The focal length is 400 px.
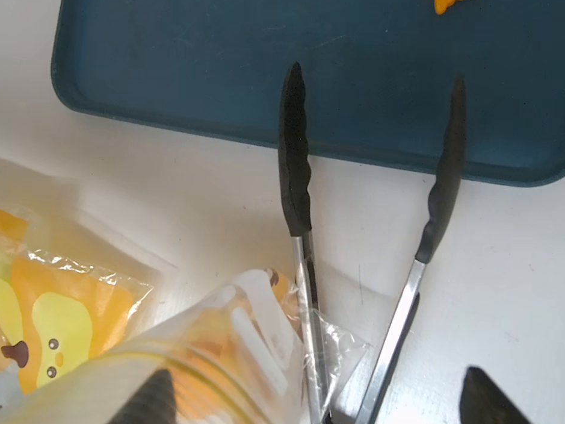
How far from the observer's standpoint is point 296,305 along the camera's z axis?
26.9 cm

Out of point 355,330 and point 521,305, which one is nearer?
point 521,305

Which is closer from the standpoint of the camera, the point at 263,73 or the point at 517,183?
the point at 517,183

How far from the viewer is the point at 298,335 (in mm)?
268

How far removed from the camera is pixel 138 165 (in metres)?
0.310

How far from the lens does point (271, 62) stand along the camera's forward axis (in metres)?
0.267

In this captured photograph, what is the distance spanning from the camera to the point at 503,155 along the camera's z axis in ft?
0.725

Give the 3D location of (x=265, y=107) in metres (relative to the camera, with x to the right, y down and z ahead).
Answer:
(-0.011, -0.067, 0.270)

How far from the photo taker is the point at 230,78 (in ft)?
0.909

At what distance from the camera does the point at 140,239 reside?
312mm

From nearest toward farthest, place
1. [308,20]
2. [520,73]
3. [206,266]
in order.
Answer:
[520,73]
[308,20]
[206,266]

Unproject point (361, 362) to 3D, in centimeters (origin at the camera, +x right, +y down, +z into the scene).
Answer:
(5.0, 8.5, 25.7)

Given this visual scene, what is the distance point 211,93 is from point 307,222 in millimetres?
110

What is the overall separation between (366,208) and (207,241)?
114mm

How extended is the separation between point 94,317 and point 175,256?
0.068 metres

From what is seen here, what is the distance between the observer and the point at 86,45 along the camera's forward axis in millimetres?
320

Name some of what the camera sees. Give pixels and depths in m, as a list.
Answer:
- blue tray (224, 29): 0.277 m

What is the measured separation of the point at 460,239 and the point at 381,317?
6.5cm
